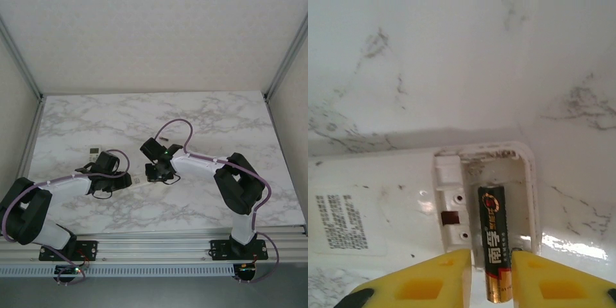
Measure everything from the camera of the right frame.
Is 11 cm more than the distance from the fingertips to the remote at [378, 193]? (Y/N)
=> Y
